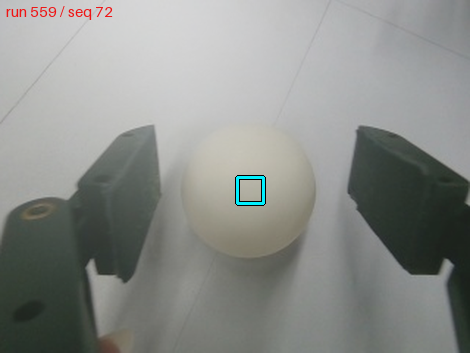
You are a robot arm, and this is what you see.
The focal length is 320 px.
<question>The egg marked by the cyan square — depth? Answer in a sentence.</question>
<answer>The egg marked by the cyan square has a depth from the camera of 0.080 m.</answer>
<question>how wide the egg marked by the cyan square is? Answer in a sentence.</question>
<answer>The width across the egg marked by the cyan square works out to 0.037 m.</answer>
